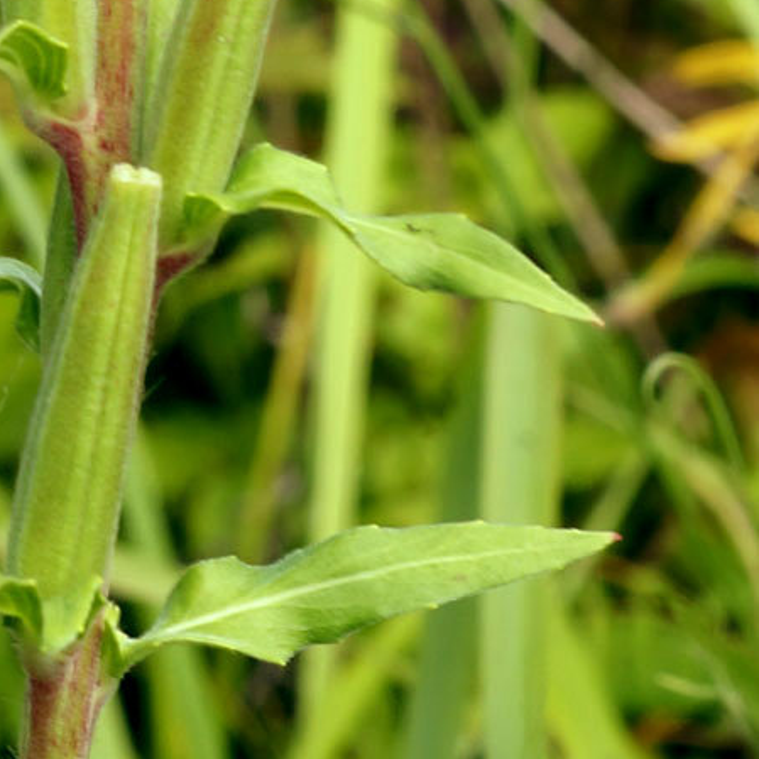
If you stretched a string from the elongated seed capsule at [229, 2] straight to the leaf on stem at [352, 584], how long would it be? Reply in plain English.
Just about 39 mm.
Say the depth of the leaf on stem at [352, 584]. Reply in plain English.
The depth is 229 mm.
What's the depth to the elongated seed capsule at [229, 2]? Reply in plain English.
Roughly 227 mm.
